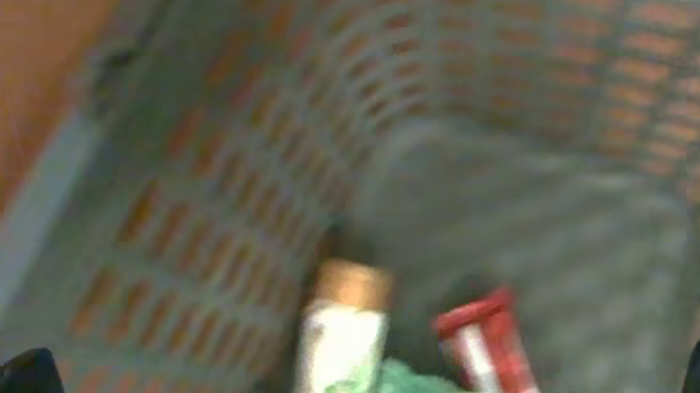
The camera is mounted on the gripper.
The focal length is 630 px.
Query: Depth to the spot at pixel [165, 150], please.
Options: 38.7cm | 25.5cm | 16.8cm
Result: 25.5cm
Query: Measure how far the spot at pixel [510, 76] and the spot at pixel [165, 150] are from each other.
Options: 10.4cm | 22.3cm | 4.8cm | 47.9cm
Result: 22.3cm
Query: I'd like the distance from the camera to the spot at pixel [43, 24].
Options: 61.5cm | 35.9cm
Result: 35.9cm
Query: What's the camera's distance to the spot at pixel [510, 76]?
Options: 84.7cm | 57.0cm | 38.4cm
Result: 38.4cm
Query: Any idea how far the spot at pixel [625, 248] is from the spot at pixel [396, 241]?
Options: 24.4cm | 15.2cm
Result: 15.2cm
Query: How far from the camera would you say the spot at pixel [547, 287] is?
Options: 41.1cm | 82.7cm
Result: 41.1cm
